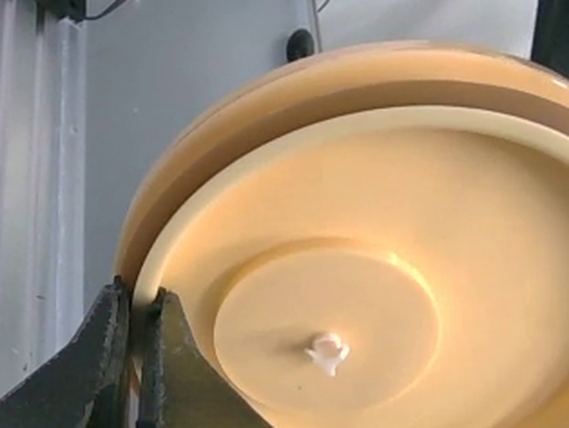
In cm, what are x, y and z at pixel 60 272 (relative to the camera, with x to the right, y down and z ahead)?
(-13.8, 3.6, 42.3)

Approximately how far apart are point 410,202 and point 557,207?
27mm

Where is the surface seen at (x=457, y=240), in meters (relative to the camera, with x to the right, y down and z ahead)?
(0.033, 0.005, 0.145)

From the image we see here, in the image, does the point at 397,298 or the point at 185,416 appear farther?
the point at 397,298

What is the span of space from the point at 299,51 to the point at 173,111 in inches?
13.36

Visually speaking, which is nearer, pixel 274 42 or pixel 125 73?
pixel 125 73

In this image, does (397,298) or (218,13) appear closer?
(397,298)

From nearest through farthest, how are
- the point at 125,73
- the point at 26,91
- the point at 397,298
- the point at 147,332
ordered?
the point at 147,332, the point at 397,298, the point at 26,91, the point at 125,73

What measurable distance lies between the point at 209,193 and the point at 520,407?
0.094 m

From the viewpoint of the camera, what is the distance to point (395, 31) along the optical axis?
129.5 centimetres

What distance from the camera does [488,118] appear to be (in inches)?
4.80

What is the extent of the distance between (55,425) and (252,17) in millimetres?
776

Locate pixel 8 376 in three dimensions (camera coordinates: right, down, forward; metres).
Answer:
(-0.150, 0.089, 0.368)

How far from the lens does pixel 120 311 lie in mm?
126

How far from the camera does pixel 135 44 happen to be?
569mm

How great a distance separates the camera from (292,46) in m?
0.890

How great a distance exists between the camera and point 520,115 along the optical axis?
123mm

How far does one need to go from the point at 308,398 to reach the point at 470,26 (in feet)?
4.120

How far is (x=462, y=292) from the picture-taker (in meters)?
0.152

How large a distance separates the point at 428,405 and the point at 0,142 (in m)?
0.323

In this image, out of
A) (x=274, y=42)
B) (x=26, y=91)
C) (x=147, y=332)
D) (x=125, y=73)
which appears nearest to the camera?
(x=147, y=332)

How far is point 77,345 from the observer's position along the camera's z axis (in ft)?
0.348

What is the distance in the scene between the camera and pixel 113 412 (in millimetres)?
84
